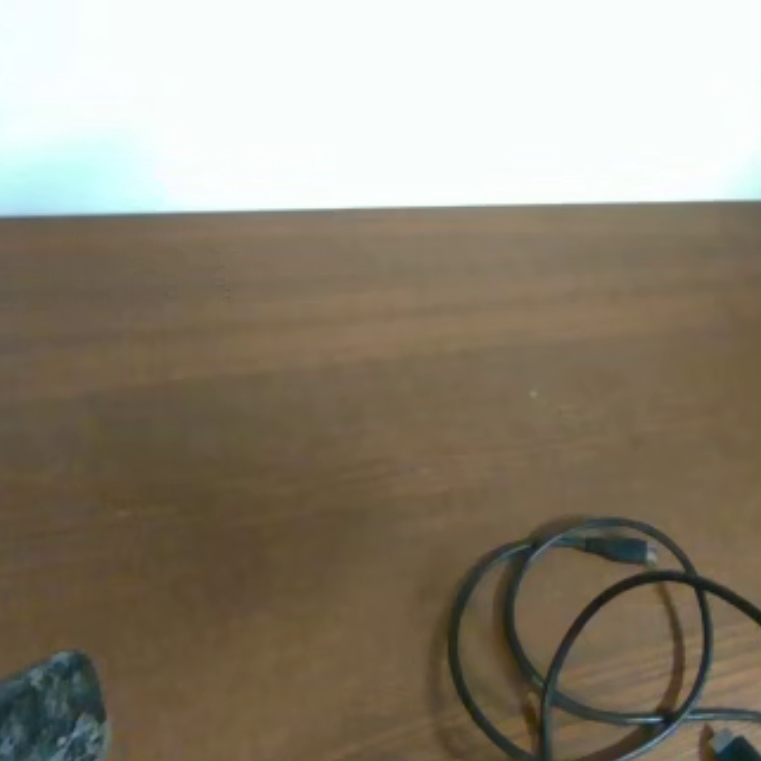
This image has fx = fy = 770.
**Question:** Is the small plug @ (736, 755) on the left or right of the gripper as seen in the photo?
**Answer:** Right.

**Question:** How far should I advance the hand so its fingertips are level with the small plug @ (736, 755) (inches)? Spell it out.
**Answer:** Nine inches.

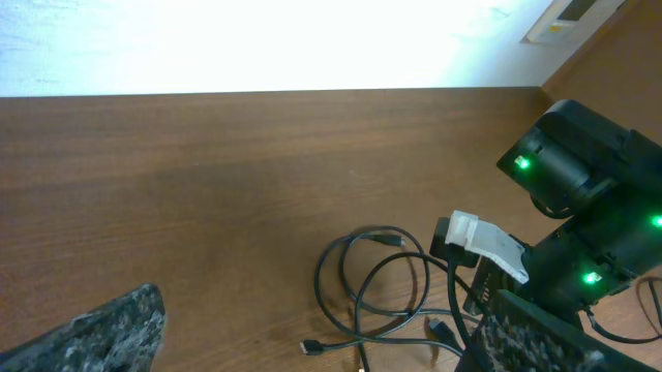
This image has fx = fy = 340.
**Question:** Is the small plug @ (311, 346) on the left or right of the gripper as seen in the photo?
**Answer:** Left.

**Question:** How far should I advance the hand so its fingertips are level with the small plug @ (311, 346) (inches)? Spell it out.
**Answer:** Seven inches.

